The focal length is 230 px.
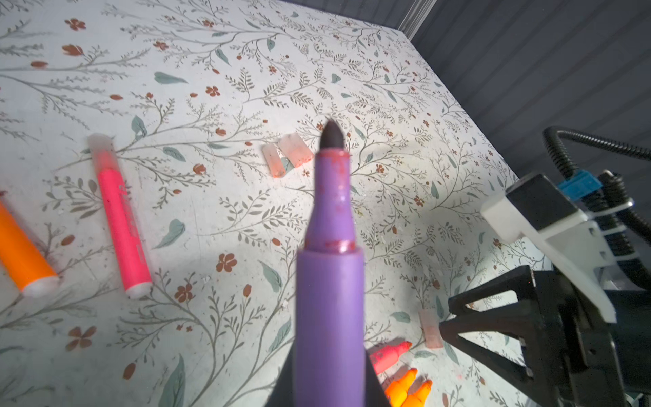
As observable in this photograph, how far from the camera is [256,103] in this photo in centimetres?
30.1

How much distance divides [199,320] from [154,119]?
18.9cm

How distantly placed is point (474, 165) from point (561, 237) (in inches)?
14.72

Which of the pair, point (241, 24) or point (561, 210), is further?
point (241, 24)

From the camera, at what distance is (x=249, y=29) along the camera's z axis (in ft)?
1.205

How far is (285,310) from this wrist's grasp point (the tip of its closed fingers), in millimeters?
118

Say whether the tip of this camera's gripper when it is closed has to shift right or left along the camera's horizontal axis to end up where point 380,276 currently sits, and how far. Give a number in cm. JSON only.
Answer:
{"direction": "right", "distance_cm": 6.2}

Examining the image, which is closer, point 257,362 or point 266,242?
point 257,362

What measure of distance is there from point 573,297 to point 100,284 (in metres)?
0.333

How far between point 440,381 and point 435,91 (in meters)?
0.572

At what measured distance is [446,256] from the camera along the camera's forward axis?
319 millimetres

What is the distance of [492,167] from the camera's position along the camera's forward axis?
508 mm

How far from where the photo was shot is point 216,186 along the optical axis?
22.7 cm

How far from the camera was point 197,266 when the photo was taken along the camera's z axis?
0.188 metres

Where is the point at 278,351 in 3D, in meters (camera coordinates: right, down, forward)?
(-0.038, 0.112, 0.185)

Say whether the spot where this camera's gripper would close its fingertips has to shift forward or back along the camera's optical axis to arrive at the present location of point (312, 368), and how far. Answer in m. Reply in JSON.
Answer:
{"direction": "back", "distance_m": 0.051}

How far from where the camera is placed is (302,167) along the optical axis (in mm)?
283

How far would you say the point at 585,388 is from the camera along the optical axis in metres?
0.143

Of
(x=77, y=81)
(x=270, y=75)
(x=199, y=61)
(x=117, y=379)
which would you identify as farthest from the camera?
(x=270, y=75)

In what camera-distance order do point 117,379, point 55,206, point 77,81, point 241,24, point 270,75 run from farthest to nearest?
point 241,24
point 270,75
point 77,81
point 55,206
point 117,379

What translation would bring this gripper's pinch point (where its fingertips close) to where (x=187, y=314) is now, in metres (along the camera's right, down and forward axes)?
(-0.103, 0.027, 0.077)

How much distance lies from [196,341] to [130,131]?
189 millimetres

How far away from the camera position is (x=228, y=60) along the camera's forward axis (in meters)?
0.315

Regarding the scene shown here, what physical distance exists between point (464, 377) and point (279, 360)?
20.4 centimetres

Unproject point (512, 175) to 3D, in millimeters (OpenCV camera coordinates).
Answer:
(441, -63, 539)

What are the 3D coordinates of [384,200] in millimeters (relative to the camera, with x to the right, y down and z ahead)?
(81, -3, 318)

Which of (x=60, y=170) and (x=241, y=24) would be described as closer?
(x=60, y=170)
